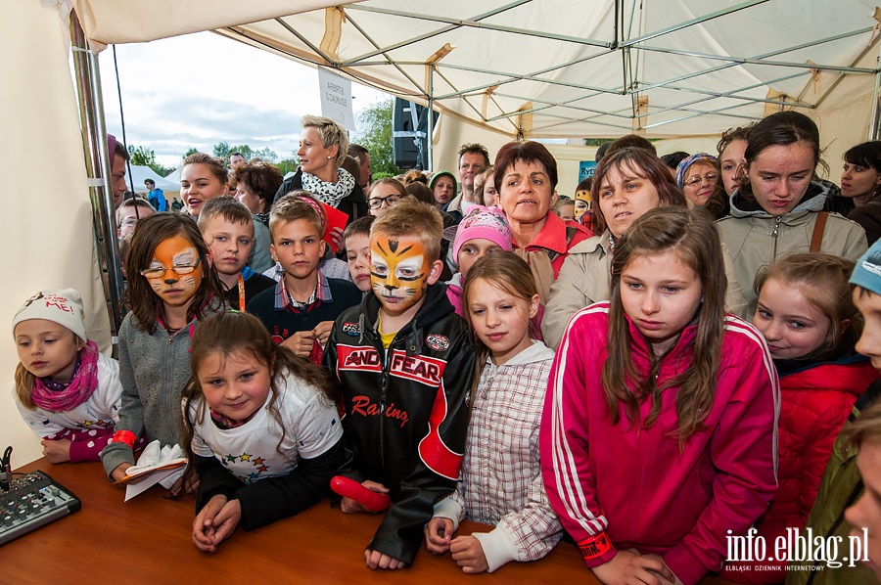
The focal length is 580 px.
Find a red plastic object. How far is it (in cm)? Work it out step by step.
Pixel: (360, 494)
Edges: (331, 480), (389, 506)
Apparent size = sqrt((389 - 331)^2 + (506 - 480)^2) = 64 px
Real size: about 12.1 cm
Distance = focal length * real size / apparent size = 580 * 12.1 / 64 = 109.7 cm
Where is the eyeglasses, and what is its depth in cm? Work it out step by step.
Pixel: (173, 269)
Edges: (141, 274), (198, 265)
Apparent size = sqrt((198 - 141)^2 + (274 - 265)^2) = 58 px
Real size: about 13.7 cm
Distance = focal length * real size / apparent size = 580 * 13.7 / 58 = 137.0 cm
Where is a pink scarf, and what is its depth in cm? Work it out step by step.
Pixel: (74, 385)
Edges: (40, 407), (97, 361)
Apparent size = sqrt((97 - 40)^2 + (407 - 361)^2) = 73 px
Real size: about 17.8 cm
Distance = focal length * real size / apparent size = 580 * 17.8 / 73 = 141.4 cm
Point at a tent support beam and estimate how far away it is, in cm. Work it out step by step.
Pixel: (97, 170)
Edges: (73, 12), (115, 355)
Apparent size = sqrt((115 - 73)^2 + (355 - 12)^2) = 346 px
Real size: about 97.7 cm
Distance = focal length * real size / apparent size = 580 * 97.7 / 346 = 163.8 cm
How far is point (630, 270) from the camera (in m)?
1.015
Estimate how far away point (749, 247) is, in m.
1.535
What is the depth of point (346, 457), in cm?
126.2
